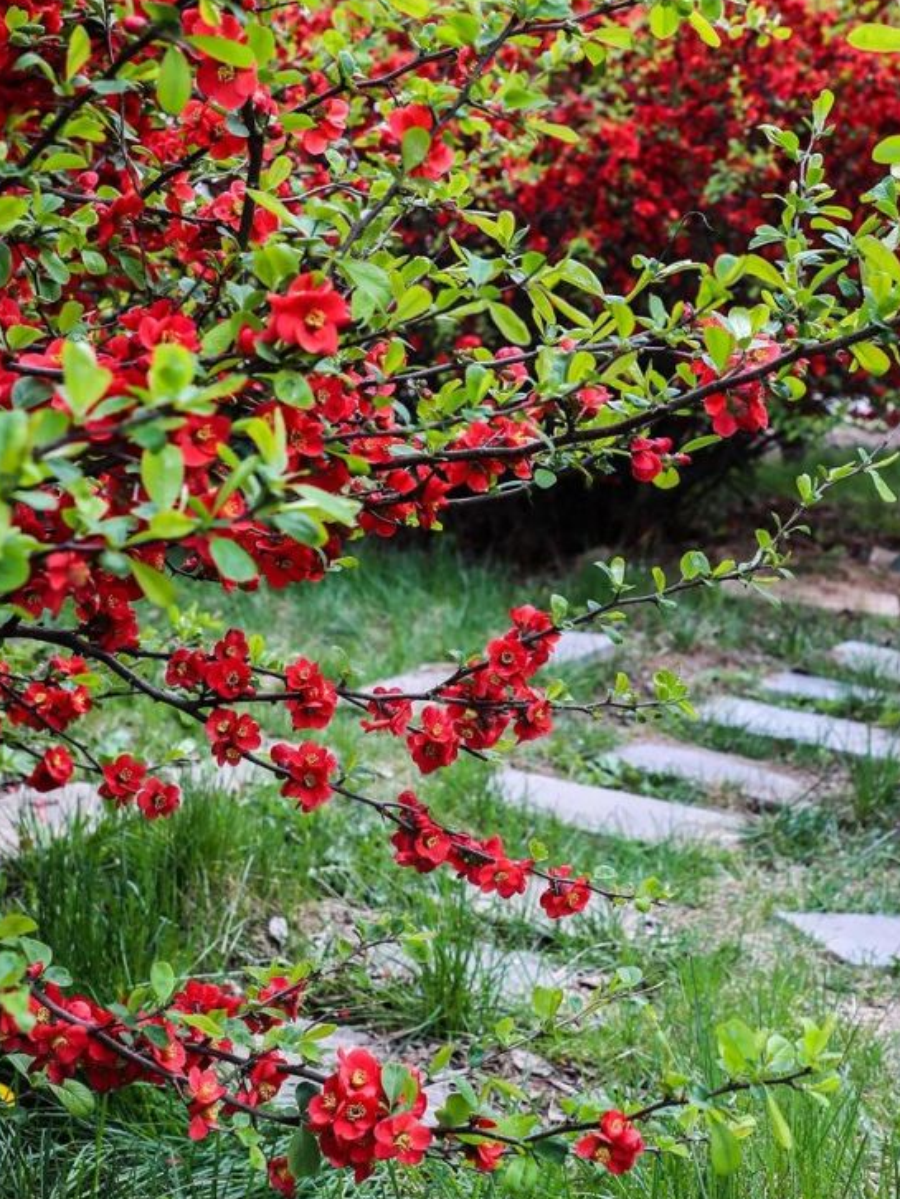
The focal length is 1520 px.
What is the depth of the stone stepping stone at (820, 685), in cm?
438.3
